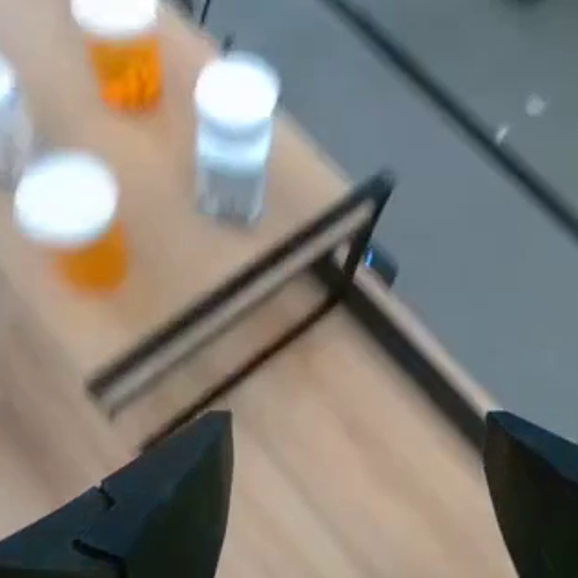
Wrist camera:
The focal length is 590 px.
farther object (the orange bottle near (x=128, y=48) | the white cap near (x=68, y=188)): orange bottle
